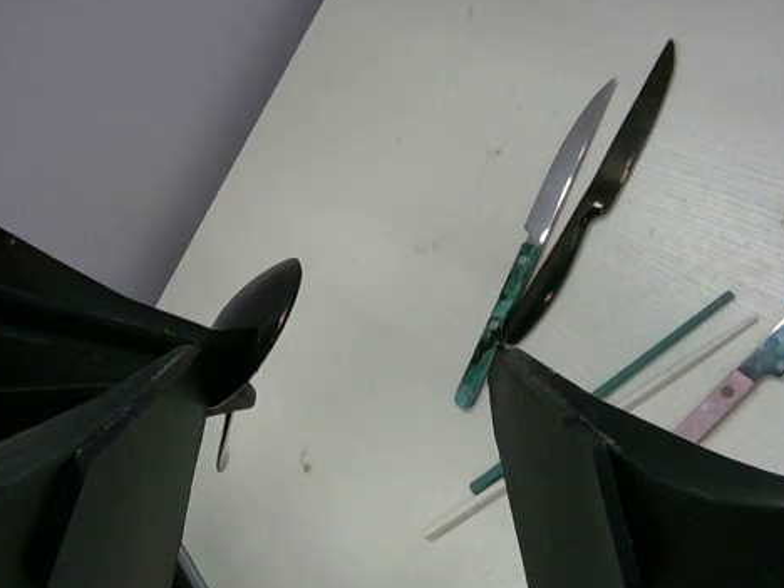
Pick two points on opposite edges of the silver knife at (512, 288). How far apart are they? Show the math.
True span: about 22.4 cm
Edge pixels: (461, 407), (598, 90)
Span in pixels = sqrt((598 - 461)^2 + (407 - 90)^2) = 345 px
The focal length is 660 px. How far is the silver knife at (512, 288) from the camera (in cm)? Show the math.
Depth = focal length * true span / span in pixels = 660 * 22.4 / 345 = 42.9 cm
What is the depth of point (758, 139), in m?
0.36
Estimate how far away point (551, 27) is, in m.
0.47
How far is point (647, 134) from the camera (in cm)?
40.0
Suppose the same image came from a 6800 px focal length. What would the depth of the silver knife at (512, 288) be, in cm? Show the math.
Depth = focal length * true span / span in pixels = 6800 * 22.4 / 345 = 441.5 cm
